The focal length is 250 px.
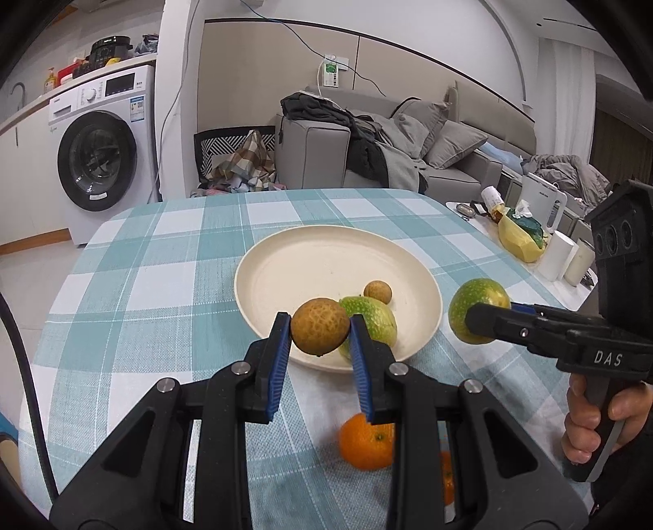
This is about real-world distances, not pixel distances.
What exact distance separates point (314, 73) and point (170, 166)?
4.097ft

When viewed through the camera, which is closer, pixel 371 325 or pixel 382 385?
pixel 382 385

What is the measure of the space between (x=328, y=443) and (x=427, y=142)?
1835 millimetres

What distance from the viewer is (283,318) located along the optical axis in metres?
0.113

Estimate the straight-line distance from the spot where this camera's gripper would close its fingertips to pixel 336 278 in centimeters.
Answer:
19.2

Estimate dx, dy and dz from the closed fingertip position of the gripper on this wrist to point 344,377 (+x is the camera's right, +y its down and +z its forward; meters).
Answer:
(0.023, 0.080, 0.082)

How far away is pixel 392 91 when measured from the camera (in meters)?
1.766

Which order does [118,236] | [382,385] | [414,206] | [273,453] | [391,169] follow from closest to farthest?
[382,385]
[273,453]
[118,236]
[414,206]
[391,169]

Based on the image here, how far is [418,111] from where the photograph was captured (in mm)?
1489

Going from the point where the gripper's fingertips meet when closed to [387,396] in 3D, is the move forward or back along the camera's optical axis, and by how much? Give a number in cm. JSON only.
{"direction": "back", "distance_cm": 6.3}

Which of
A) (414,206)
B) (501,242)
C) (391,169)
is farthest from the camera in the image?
(391,169)

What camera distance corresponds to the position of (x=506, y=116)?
7.001 ft

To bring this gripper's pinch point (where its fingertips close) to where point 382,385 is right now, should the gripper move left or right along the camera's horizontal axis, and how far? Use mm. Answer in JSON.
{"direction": "right", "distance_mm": 21}

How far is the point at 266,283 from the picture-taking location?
0.296 m

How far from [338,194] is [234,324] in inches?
16.91

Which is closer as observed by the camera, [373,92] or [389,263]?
[389,263]

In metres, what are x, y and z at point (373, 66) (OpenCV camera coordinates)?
(0.437, -1.548, 1.590)

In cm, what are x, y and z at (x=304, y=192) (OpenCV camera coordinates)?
(-3.6, -14.9, 57.9)

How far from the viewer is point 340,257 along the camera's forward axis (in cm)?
35.6

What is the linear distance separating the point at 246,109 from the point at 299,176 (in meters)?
0.850

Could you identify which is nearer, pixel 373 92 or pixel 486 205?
pixel 486 205

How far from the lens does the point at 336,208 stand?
1.706 ft

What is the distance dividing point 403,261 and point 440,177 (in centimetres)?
136.4

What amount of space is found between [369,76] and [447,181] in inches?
42.91

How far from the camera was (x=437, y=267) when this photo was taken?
379 millimetres

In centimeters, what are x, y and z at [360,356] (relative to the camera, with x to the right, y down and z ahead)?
(1.5, 3.8, 8.8)

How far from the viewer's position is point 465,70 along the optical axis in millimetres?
1749
